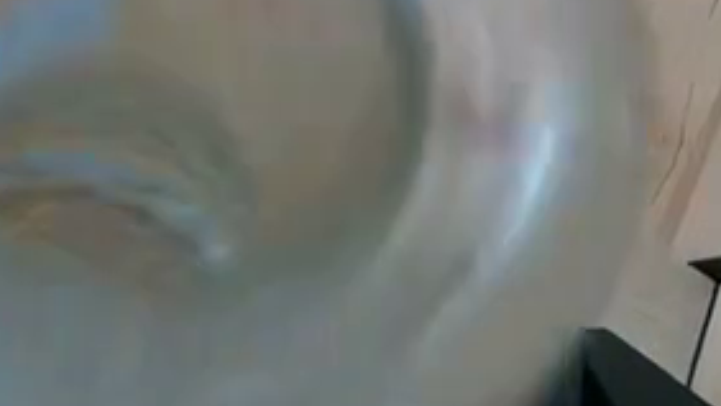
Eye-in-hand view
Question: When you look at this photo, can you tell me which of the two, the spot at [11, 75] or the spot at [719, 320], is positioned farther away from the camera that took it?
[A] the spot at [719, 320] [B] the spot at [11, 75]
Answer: [A] the spot at [719, 320]

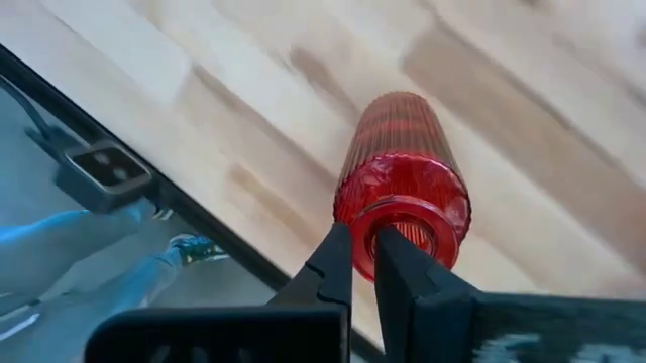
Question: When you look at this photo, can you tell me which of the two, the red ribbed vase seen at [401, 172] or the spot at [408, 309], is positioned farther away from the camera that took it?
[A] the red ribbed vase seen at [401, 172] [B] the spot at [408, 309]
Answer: [A] the red ribbed vase seen at [401, 172]

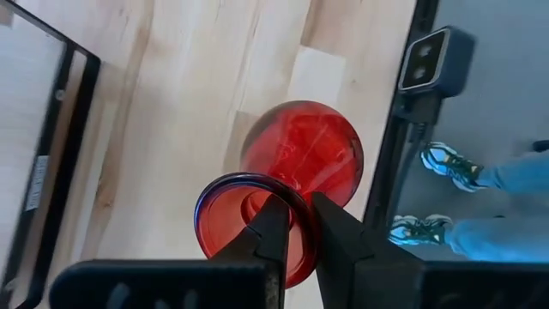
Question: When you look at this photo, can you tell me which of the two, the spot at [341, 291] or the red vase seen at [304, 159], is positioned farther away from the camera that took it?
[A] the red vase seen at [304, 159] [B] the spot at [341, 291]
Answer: [A] the red vase seen at [304, 159]

